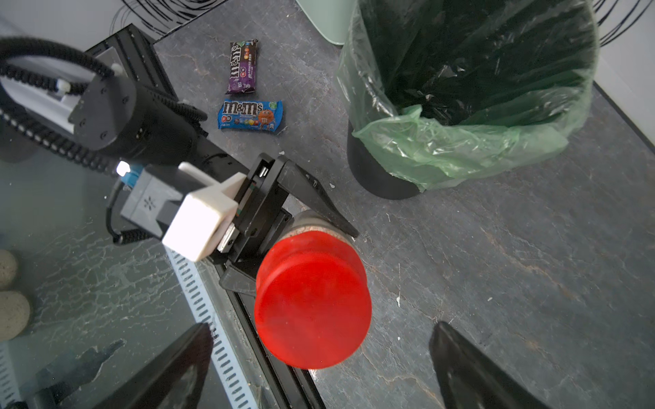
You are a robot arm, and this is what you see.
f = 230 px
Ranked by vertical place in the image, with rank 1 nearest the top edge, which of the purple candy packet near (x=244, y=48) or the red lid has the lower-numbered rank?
the purple candy packet
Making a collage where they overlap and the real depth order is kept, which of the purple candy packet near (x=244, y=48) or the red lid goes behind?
the purple candy packet
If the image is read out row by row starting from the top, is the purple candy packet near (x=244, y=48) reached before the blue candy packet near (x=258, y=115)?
yes
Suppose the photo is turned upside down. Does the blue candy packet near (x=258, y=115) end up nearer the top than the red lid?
no
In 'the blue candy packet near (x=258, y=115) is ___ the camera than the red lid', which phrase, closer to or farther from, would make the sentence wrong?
closer to
